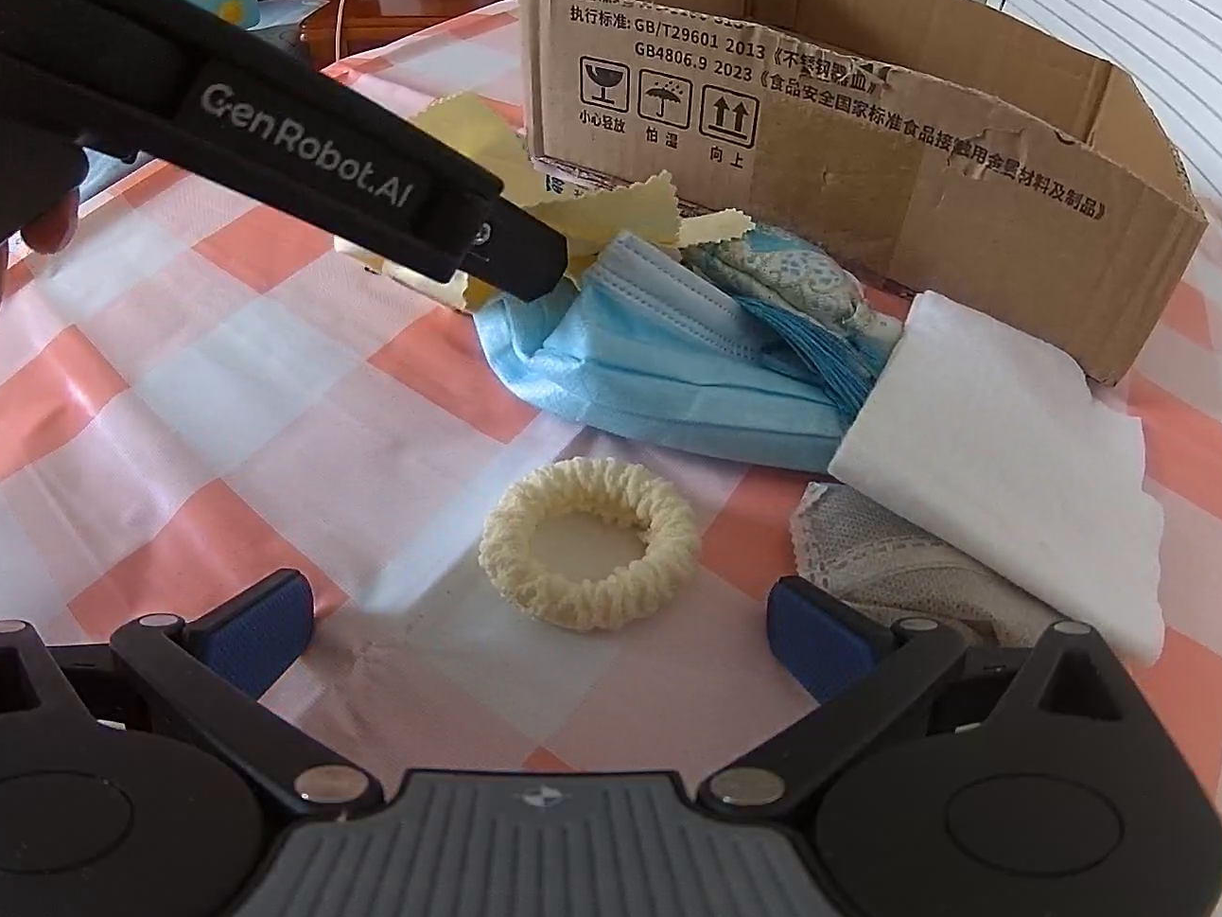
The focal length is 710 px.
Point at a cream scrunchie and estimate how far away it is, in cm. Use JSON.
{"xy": [620, 492], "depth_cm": 16.0}
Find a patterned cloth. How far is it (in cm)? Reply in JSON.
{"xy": [195, 402], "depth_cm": 19.4}
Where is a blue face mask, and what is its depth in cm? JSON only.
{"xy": [652, 355], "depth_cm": 16.6}
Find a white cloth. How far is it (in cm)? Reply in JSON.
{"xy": [983, 436], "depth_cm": 14.9}
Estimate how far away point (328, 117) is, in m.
0.08
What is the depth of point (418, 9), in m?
0.62
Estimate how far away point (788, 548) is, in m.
0.16
